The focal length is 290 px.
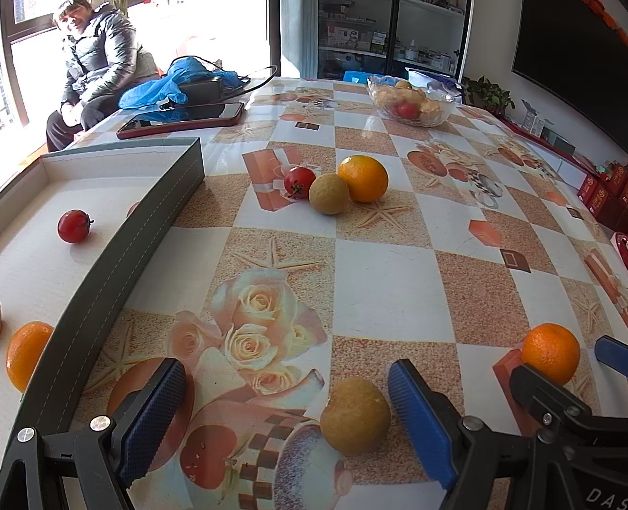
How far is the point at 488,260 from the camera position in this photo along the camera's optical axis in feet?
0.585

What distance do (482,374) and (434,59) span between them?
2024 mm

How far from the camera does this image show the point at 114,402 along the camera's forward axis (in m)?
0.093

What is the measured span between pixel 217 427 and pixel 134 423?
0.040 metres

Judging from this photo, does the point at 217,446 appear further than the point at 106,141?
No

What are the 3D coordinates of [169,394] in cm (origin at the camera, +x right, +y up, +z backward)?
(-5.1, -4.9, -8.6)

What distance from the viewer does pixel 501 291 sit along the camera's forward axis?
0.521 ft

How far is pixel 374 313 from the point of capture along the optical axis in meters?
0.139

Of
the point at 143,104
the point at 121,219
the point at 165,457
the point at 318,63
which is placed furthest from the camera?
the point at 318,63

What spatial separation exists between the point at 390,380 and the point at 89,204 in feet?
0.812

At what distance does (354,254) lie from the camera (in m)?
0.167

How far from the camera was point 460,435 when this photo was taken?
0.205 feet

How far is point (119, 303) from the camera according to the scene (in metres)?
0.122

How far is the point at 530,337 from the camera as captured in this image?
115 millimetres

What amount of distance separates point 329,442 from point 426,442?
0.113 feet

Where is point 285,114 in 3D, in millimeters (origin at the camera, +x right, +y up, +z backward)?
(-32, 176, -333)

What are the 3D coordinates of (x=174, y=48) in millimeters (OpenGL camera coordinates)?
(-735, 1206, -1211)

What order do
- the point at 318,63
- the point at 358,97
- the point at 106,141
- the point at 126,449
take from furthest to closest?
the point at 318,63 → the point at 358,97 → the point at 106,141 → the point at 126,449

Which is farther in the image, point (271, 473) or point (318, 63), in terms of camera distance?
point (318, 63)

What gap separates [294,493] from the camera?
7.9 centimetres

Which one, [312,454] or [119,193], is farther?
[119,193]

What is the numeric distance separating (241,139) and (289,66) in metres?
1.327
